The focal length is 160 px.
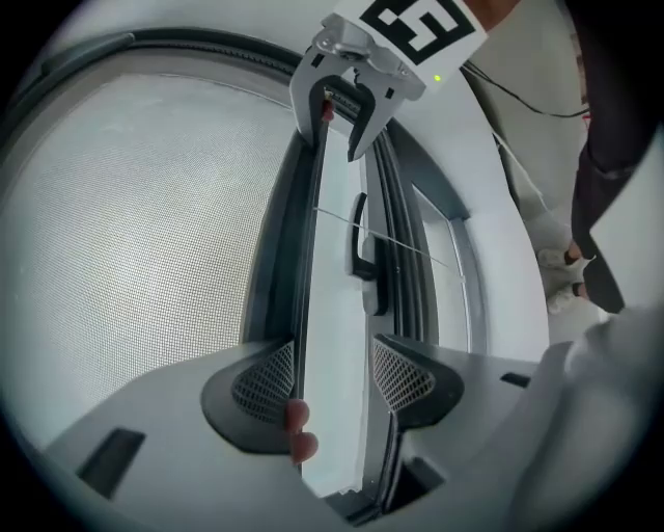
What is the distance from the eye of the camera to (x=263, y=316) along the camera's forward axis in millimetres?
105

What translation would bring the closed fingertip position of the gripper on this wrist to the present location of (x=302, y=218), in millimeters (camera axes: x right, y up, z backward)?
(-34, 92, -22)

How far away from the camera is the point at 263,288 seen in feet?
0.357

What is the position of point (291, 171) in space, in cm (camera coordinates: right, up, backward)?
(-4.1, 8.9, -13.8)

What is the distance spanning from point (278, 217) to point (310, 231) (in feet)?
0.097

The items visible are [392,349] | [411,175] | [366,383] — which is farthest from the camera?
[411,175]

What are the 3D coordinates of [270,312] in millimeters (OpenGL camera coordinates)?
(-46, -36, -108)

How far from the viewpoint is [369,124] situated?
12.9 cm

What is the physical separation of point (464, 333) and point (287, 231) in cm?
74.4

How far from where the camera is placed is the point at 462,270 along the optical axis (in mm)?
595

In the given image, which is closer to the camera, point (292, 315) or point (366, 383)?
point (292, 315)

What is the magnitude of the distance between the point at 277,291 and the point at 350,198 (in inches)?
9.51

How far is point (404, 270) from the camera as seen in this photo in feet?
0.681

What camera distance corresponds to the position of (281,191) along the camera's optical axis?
131 millimetres

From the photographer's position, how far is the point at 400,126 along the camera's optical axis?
1.260ft

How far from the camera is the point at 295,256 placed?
123 mm

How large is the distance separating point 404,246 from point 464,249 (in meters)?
0.650

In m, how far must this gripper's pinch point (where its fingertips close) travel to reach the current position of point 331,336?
0.096

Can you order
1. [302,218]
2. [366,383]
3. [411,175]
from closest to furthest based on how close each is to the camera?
[302,218] → [366,383] → [411,175]

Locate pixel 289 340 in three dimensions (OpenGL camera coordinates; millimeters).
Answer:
(-30, -54, -102)

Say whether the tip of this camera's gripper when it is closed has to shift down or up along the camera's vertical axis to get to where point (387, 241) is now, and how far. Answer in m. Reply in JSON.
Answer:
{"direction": "up", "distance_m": 0.087}

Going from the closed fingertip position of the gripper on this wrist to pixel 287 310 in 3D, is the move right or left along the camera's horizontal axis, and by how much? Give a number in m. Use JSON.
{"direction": "left", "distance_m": 0.042}

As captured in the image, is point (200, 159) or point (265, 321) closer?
point (265, 321)

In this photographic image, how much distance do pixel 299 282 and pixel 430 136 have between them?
637 mm

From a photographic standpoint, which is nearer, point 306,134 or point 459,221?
point 306,134

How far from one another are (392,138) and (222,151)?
1.567ft

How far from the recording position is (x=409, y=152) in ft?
1.460
